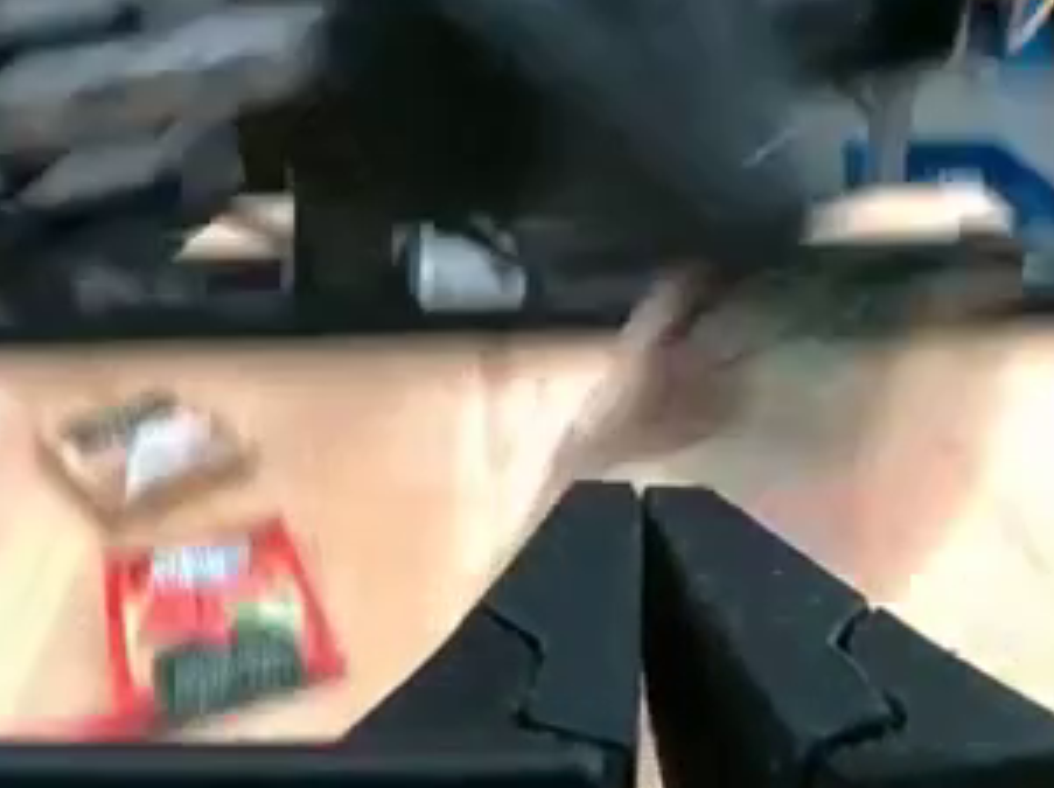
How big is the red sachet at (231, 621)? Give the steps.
Real size ≈ 6.2 cm
Edge pixels: (109, 647), (315, 605)
Size in the image = sqrt((315 - 109)^2 + (647 - 605)^2) = 210 px
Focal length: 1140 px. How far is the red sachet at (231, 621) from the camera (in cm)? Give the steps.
Depth = focal length * real size / size in the image = 1140 * 6.2 / 210 = 33.7 cm
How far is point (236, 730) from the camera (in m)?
0.315
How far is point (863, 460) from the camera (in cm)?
44.1
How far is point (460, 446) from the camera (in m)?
0.448
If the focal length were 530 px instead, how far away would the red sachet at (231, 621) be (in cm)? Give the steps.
Depth = focal length * real size / size in the image = 530 * 6.2 / 210 = 15.6 cm
